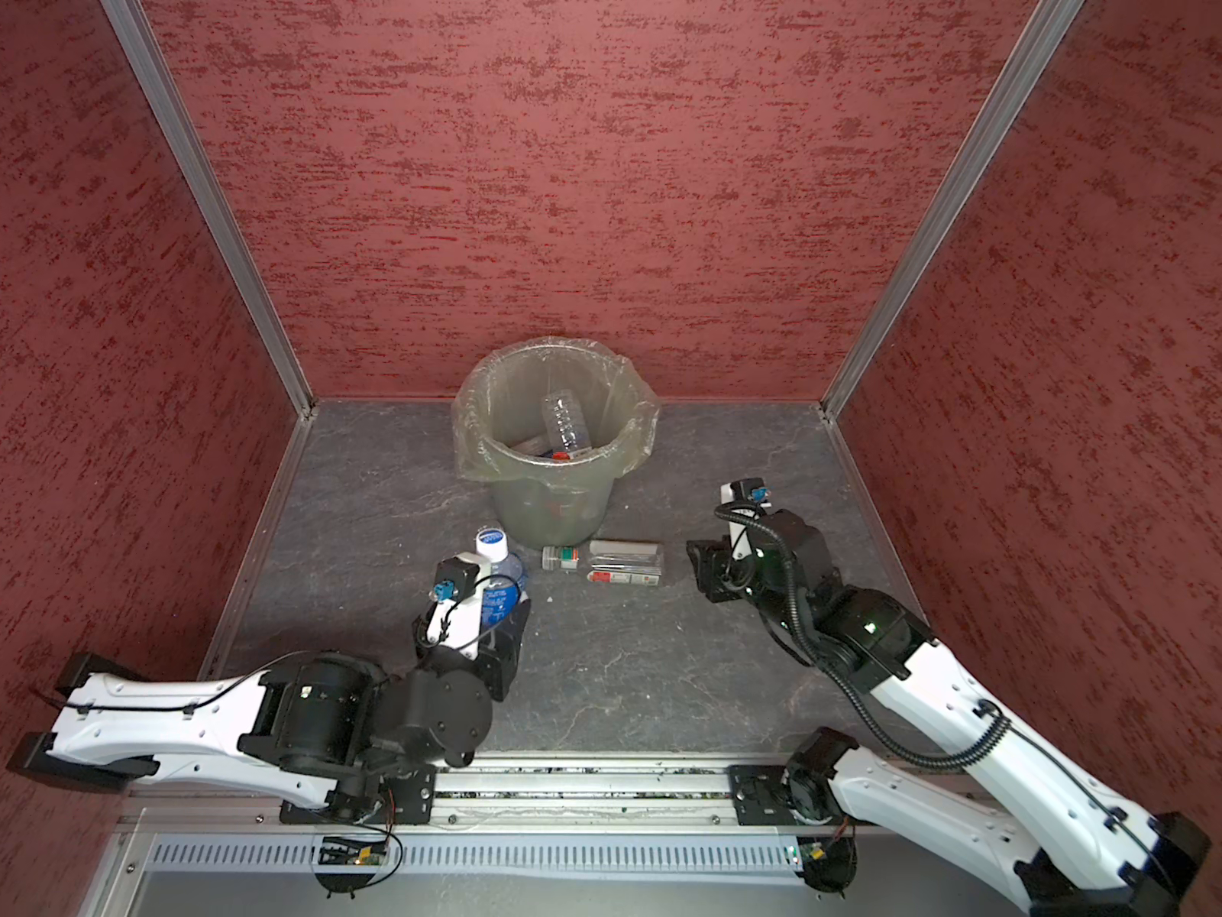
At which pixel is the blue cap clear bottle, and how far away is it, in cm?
(564, 428), 95.0 cm
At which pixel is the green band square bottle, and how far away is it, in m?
(609, 561), 0.990 m
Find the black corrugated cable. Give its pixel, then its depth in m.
(1000, 721), 0.417 m
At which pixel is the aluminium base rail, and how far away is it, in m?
(531, 800), 0.769 m
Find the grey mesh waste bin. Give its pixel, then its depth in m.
(586, 419), 0.982 m
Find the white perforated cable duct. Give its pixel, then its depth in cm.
(421, 861), 72.0 cm
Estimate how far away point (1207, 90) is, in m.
0.564
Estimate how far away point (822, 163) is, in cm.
86.5
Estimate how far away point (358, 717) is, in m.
0.464
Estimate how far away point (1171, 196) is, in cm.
59.6
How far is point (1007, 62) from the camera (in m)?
0.764
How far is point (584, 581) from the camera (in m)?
0.952
